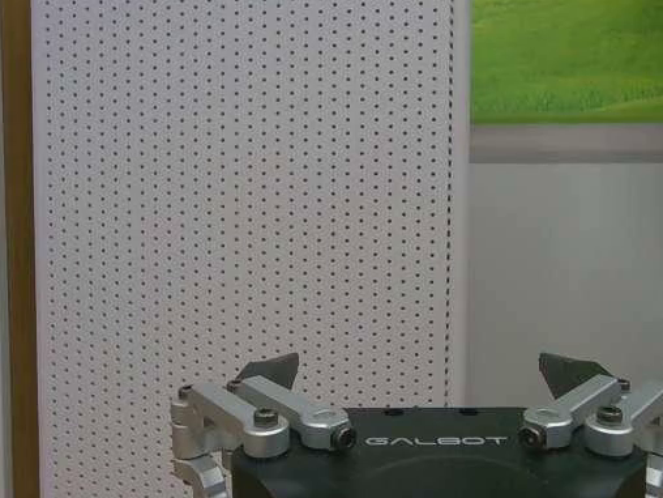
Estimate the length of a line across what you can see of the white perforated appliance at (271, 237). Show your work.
Actual size ≈ 52.5 cm
Edges: (37, 237), (456, 237)
Size in pixels = 456 - 37 = 419 px
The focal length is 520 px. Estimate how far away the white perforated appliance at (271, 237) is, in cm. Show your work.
Distance = focal length * actual size / size in pixels = 520 * 52.5 / 419 = 65.2 cm
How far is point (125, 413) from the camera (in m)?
0.651
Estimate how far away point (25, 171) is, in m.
0.722
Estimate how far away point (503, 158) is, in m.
1.126
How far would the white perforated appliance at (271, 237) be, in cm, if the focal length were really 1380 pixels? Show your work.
Distance = focal length * actual size / size in pixels = 1380 * 52.5 / 419 = 172.9 cm
